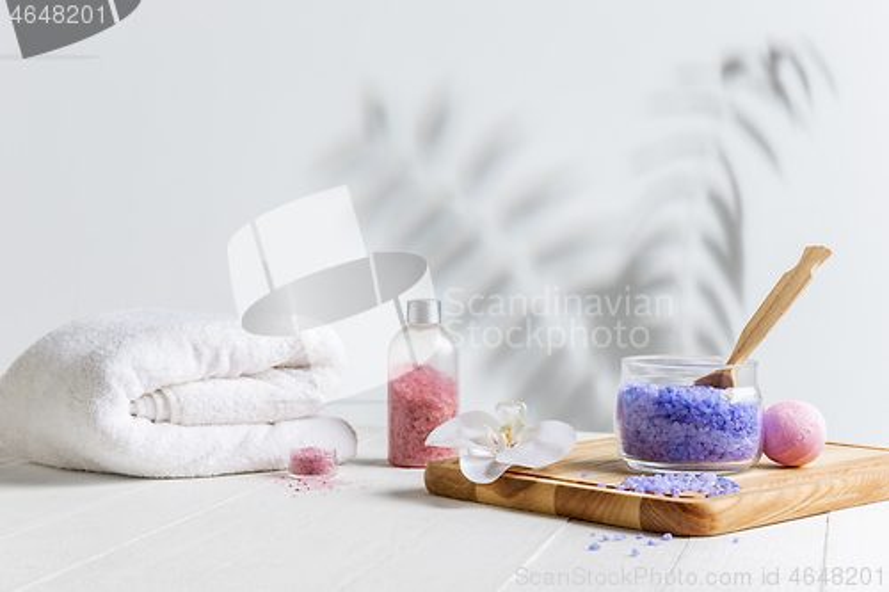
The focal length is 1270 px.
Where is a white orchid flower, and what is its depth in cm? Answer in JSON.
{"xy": [502, 441], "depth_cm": 84.2}
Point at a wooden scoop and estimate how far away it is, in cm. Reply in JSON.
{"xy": [768, 315], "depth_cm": 83.8}
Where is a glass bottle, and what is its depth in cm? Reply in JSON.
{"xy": [420, 384], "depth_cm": 92.8}
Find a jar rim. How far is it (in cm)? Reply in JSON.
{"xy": [683, 361], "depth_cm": 87.4}
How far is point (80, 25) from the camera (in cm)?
122.9
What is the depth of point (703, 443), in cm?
79.7
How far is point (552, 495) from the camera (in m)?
0.771
